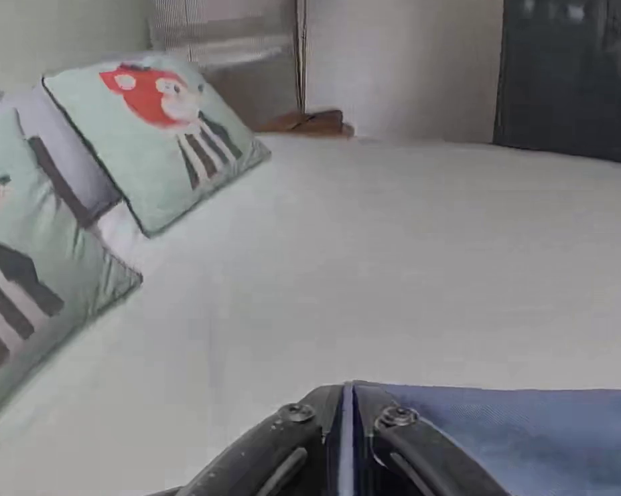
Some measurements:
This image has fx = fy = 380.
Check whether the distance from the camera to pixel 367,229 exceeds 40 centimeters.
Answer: Yes.
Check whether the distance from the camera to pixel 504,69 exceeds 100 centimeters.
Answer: Yes.
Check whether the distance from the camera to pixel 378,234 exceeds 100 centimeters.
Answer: No.
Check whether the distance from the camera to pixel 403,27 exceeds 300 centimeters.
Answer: No.
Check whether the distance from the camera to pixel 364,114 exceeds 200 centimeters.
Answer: Yes.
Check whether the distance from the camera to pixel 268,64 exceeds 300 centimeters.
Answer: No.
